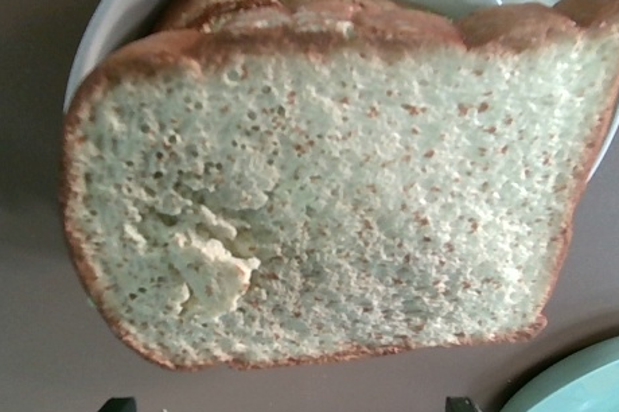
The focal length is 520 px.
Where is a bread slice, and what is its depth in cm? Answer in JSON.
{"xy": [329, 185], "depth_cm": 12.5}
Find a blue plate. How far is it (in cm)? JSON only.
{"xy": [607, 393], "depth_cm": 46.0}
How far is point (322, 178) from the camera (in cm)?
12.3
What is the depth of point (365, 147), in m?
0.12
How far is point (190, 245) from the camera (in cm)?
12.9
